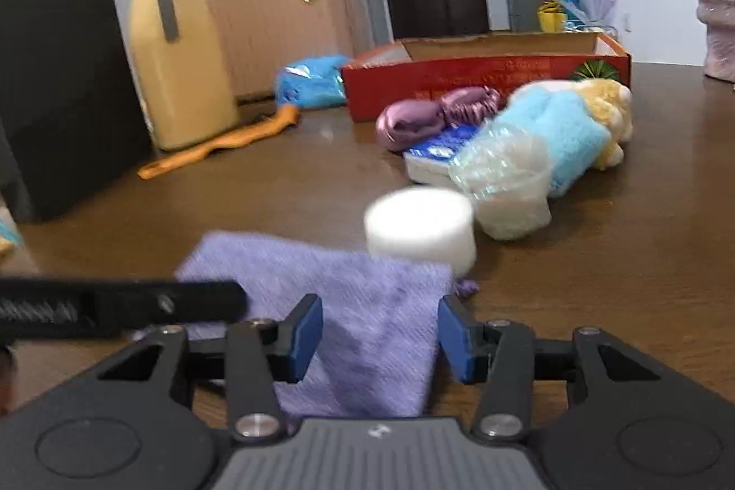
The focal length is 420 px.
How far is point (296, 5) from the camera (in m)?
0.632
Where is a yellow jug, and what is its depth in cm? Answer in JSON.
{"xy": [179, 55], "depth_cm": 50.6}
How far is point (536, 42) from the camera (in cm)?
56.0
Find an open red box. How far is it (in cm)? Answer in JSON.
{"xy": [486, 72], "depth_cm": 40.0}
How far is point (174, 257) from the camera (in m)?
0.283
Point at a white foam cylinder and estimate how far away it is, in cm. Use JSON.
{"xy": [422, 228], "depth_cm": 20.7}
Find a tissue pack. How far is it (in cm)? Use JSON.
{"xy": [436, 150], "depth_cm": 30.5}
